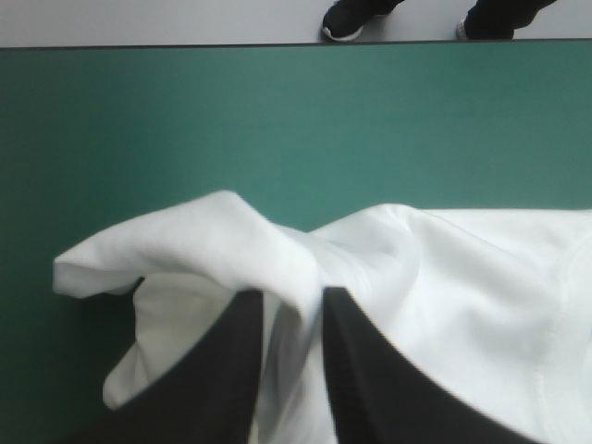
- Work out how far the spot at (443,367) is from the camera's viewpoint.
Options: 19.9 cm | 5.8 cm | 10.7 cm
- 19.9 cm
- the spot at (561,68) or the spot at (292,154) nearer to camera
Options: the spot at (292,154) | the spot at (561,68)
- the spot at (292,154)
- Guess how far the spot at (533,266) is from the lens.
Options: 21.6 cm | 13.9 cm
- 21.6 cm
- The spot at (423,84): how much farther than the spot at (98,106)?
Options: 1.7 cm | 3.8 cm | 0.8 cm
- 3.8 cm
- Please tell me the depth of the spot at (294,101) as seen from the camera.
Options: 25.4 cm | 53.2 cm | 12.2 cm | 5.8 cm
- 25.4 cm
- distance the spot at (533,266) and the spot at (561,68)
Options: 70.4 cm | 152.8 cm | 32.4 cm | 14.9 cm
- 14.9 cm
